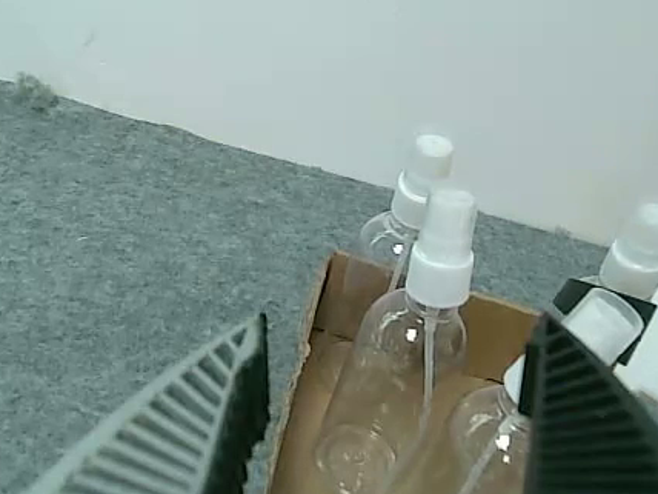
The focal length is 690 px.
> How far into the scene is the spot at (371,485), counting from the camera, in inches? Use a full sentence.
From the viewpoint of this photo, the spot at (371,485) is 12.4 in away.
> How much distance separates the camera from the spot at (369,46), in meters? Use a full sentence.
The spot at (369,46) has a depth from the camera of 0.476 m.
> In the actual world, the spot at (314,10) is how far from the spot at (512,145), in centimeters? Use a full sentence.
The segment joining the spot at (314,10) and the spot at (512,145) has a length of 17.4 cm.
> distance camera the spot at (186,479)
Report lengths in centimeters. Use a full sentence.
From the lens, the spot at (186,479) is about 9.0 cm away.
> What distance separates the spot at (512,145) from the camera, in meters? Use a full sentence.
The estimated depth of the spot at (512,145) from the camera is 0.506 m.
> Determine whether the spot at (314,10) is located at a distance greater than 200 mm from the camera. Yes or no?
yes
